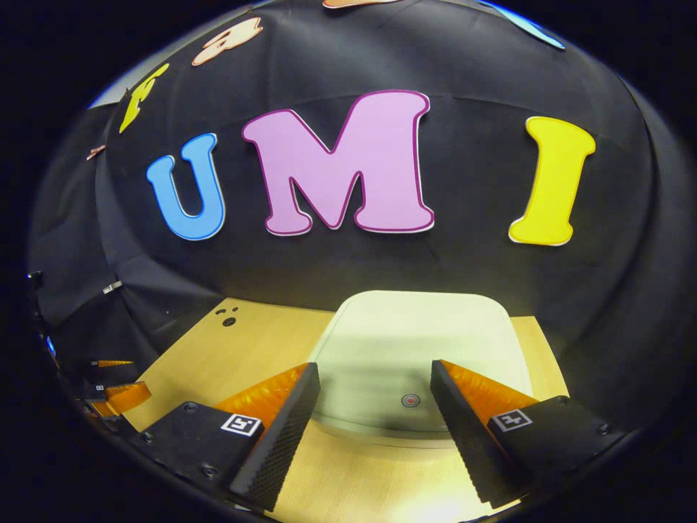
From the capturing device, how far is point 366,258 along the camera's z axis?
50.5 centimetres

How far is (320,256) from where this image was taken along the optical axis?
1.748 ft

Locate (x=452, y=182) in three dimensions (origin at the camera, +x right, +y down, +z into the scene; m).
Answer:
(0.174, -0.155, 0.348)

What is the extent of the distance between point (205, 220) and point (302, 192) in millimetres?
300

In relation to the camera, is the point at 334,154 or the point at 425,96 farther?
the point at 334,154

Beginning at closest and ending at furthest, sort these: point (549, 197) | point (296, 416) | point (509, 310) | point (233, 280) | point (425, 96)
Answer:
point (296, 416), point (425, 96), point (549, 197), point (509, 310), point (233, 280)

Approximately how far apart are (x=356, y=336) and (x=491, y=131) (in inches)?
15.75

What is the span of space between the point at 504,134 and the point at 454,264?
1.039ft

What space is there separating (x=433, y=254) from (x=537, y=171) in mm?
287

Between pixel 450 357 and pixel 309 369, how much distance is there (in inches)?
4.92

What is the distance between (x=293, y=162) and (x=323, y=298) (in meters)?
0.430

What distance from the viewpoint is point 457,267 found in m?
0.459

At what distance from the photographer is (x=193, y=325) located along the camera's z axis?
2.627 ft

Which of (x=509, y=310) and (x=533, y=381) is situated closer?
(x=533, y=381)

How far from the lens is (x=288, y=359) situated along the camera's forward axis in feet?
1.798

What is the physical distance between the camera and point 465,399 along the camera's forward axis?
0.276 ft

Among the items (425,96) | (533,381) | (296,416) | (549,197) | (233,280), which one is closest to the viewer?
(296,416)

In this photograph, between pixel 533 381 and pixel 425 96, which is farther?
pixel 533 381

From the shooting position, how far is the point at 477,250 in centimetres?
41.9

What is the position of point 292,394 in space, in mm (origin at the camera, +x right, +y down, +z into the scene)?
(-31, 77, 100)

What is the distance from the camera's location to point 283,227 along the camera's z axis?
19.46 inches

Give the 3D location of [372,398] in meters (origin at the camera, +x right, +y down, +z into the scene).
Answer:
(0.016, 0.120, 0.151)

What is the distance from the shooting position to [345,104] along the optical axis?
30.7 centimetres
